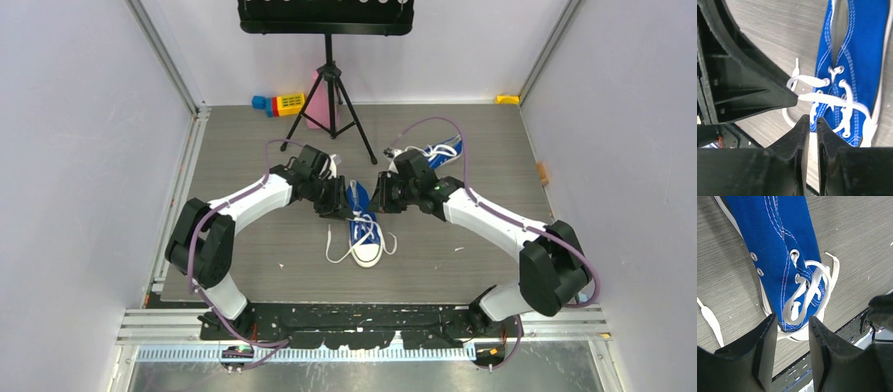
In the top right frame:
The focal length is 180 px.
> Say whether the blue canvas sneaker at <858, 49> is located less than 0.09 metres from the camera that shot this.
no
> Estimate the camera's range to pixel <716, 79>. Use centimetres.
The distance from the camera to pixel <716, 79> is 15 centimetres.
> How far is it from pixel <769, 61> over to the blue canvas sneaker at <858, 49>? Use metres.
Pixel <769, 61> and the blue canvas sneaker at <858, 49> sit about 0.10 metres from each other.
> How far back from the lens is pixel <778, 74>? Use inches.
Measured from the camera, pixel <778, 74> is 8 inches away.
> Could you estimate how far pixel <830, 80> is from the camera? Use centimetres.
Seen from the camera, pixel <830, 80> lies at a depth of 20 centimetres.
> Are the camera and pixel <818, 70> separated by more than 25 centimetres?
no
